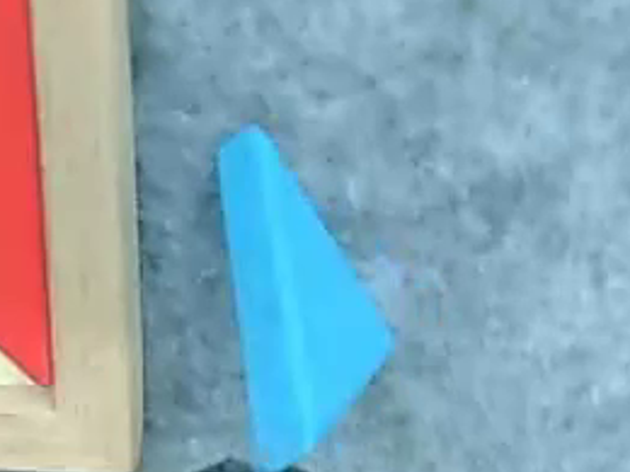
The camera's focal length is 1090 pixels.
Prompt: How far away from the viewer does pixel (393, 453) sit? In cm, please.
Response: Around 15.5 cm.

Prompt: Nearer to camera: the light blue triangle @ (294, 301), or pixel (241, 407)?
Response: Pretty sure it's the light blue triangle @ (294, 301).

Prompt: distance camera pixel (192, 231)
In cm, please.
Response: It's roughly 14.6 cm from the lens.

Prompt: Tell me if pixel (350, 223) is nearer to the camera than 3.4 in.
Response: no

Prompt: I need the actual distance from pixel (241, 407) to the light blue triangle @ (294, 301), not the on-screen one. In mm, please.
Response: Approximately 30 mm.

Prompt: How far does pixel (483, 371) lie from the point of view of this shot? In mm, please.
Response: It's about 150 mm away.

